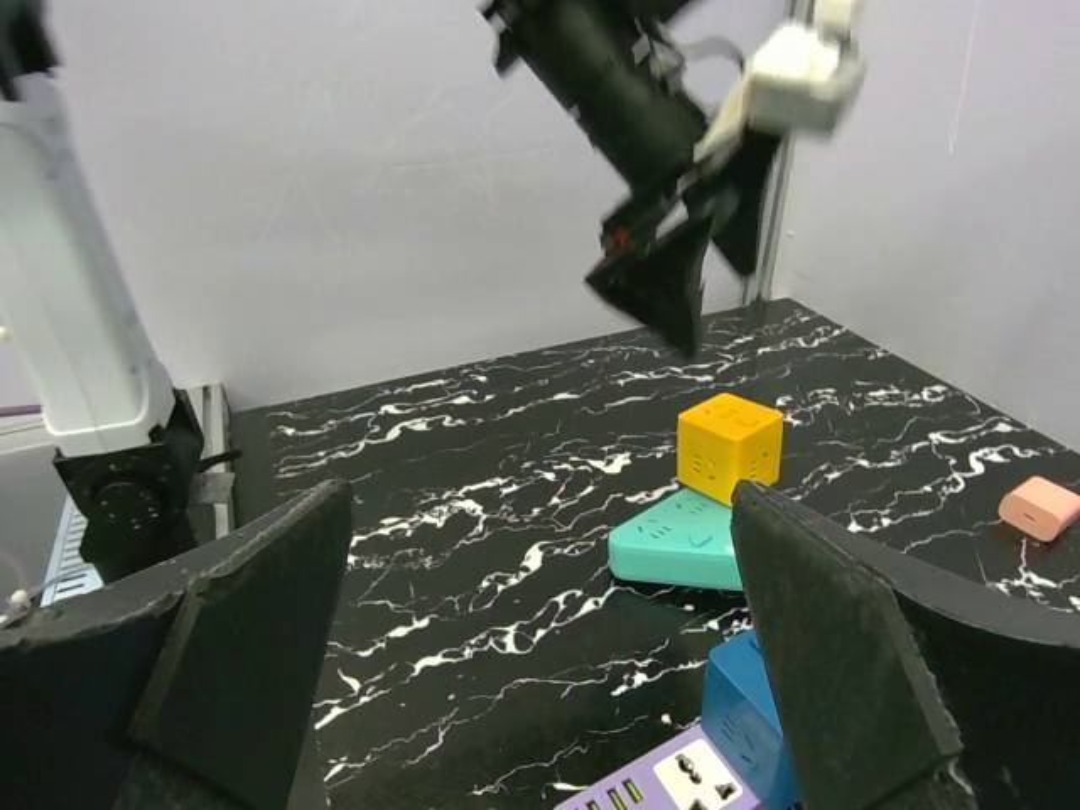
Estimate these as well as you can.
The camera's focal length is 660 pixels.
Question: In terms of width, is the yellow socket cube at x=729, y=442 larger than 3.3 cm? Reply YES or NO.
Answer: YES

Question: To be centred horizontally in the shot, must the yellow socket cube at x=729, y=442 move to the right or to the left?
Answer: Left

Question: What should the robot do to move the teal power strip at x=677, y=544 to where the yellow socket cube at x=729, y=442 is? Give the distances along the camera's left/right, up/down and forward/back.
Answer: Right by 3.9 cm; up by 7.2 cm; forward by 0.7 cm

